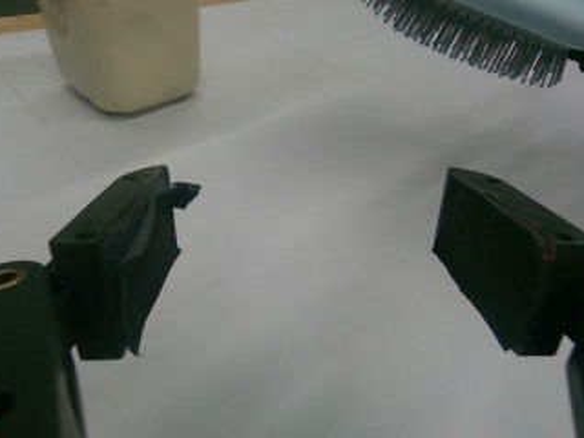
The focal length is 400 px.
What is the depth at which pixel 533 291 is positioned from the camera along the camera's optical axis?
0.250 ft

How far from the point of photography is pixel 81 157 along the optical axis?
232 mm

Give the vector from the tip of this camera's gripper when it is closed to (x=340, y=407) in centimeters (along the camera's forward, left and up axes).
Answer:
(4.0, -1.5, -7.5)

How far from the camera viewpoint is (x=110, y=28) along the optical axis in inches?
8.75

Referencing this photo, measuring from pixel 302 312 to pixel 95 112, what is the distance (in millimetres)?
203

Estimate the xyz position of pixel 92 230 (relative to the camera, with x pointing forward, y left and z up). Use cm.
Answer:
(7.4, 3.8, -0.2)

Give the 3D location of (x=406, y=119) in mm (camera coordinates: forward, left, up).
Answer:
(319, -91, 80)

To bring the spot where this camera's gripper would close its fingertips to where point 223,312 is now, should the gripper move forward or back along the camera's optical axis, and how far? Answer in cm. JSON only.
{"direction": "forward", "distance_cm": 6.2}

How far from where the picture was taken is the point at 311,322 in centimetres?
17.3

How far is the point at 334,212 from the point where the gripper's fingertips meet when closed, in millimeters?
120

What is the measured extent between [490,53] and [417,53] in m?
0.239

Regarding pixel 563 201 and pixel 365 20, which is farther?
pixel 365 20

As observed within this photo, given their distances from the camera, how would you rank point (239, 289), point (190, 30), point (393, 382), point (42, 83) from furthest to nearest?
point (42, 83) > point (190, 30) > point (239, 289) > point (393, 382)

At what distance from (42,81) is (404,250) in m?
0.284

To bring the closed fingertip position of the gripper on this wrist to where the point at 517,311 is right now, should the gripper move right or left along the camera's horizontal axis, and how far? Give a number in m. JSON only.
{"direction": "right", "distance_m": 0.042}

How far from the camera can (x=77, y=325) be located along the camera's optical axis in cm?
7.5

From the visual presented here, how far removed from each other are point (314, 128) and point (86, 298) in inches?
9.35

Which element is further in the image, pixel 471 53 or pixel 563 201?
pixel 563 201

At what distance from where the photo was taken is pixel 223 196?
224mm

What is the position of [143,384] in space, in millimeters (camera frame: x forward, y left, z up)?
(144, 55, -61)

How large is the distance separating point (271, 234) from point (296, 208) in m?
0.026

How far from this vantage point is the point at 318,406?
147 millimetres

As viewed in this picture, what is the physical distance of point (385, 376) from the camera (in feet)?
0.521

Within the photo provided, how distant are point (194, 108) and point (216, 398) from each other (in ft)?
0.690

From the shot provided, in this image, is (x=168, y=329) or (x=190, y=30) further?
(x=190, y=30)

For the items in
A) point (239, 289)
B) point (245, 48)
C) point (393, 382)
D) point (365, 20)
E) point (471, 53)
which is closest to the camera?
point (393, 382)

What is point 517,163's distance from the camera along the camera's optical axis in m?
0.292
